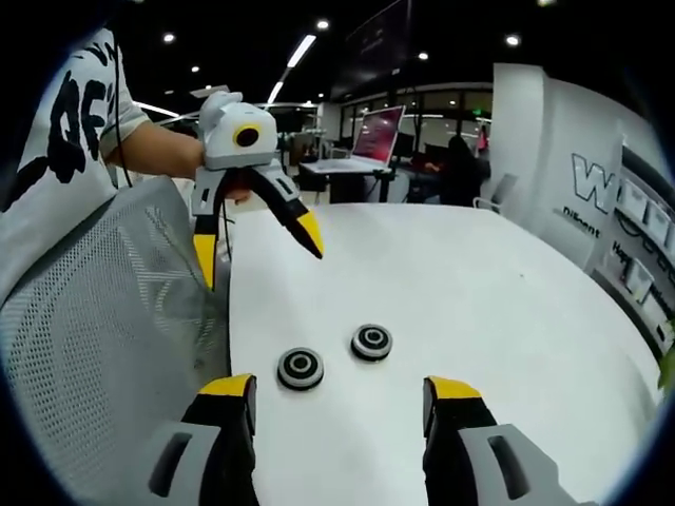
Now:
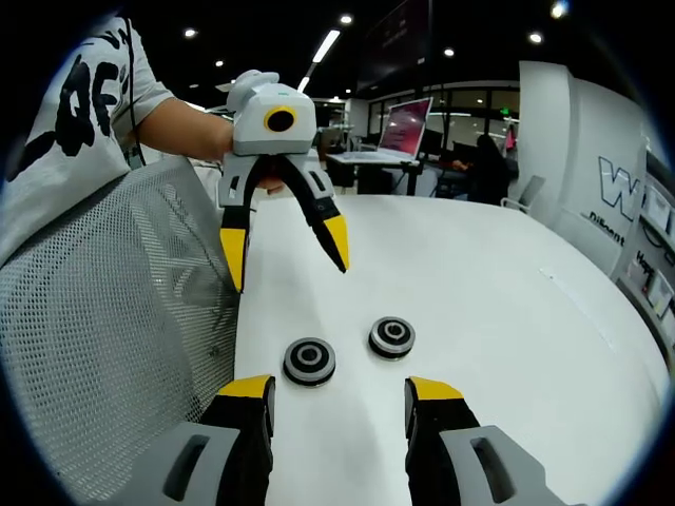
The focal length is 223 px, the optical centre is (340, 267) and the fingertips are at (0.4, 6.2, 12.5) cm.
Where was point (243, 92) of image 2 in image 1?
[212, 112]
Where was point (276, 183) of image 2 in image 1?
[244, 193]
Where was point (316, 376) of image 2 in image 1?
[307, 382]
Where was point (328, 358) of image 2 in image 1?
[317, 366]
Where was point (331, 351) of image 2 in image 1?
[319, 359]
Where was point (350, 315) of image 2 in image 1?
[332, 323]
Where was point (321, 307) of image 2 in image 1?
[302, 315]
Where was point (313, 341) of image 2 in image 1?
[303, 350]
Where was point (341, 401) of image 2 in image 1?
[330, 403]
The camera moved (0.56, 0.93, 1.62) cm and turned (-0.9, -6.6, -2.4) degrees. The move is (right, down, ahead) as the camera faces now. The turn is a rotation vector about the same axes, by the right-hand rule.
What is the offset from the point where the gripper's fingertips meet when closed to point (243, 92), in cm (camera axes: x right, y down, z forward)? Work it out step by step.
Same point in image 1: (212, 112)
Lens distortion: too large to triangulate
Depth ≈ 13.6 cm
Right of the camera ≈ -8.5 cm
Down from the camera ≈ -15.3 cm
From the fingertips = (right, down, depth) - fingertips = (-8.5, -15.3, 13.6) - (0.4, 6.2, 12.5) = (-8.9, -21.5, 1.1) cm
If I closed now, would that point be between the fingertips? no
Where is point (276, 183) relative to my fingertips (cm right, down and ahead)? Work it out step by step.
Same point in image 1: (244, 193)
Lens distortion: too large to triangulate
Depth ≈ 23.3 cm
Right of the camera ≈ -7.2 cm
Down from the camera ≈ -9.5 cm
From the fingertips = (right, down, depth) - fingertips = (-7.2, -9.5, 23.3) - (0.4, 6.2, 12.5) = (-7.6, -15.7, 10.8) cm
If I closed now, would that point be between the fingertips? no
